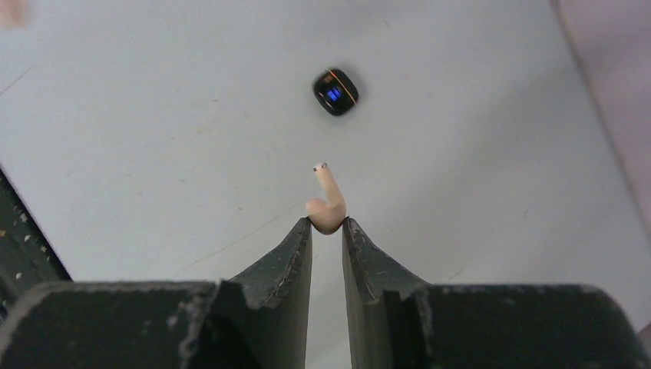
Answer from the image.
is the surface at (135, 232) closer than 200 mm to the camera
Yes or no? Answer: No.
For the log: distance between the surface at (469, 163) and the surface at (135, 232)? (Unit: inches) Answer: roughly 16.5 in
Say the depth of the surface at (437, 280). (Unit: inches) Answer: Roughly 17.1 in.
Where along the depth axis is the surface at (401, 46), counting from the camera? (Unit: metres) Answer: It's about 0.423 m away.
